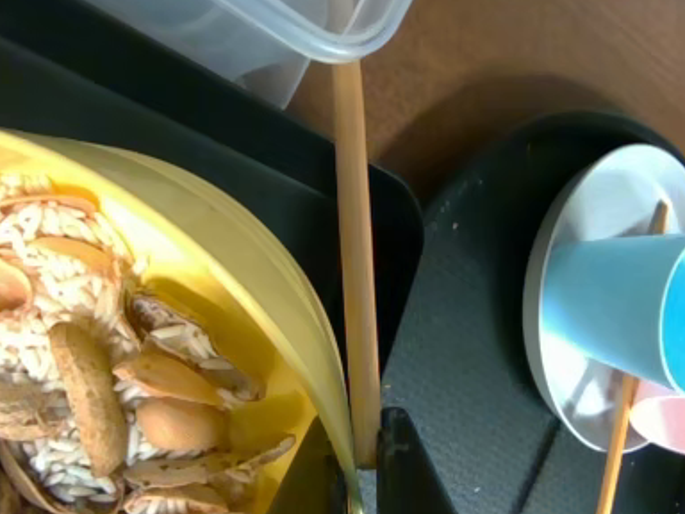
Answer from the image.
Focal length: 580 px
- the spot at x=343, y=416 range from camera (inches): 3.5
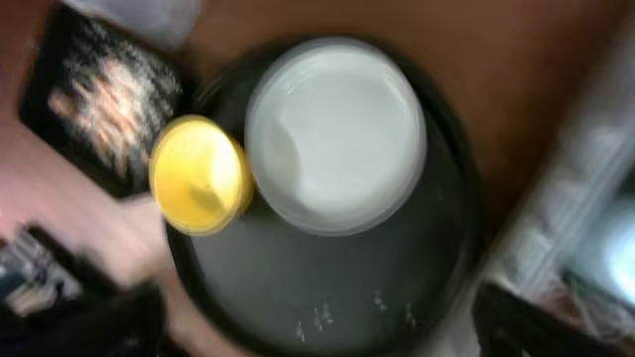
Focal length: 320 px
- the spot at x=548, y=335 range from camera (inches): 2.6
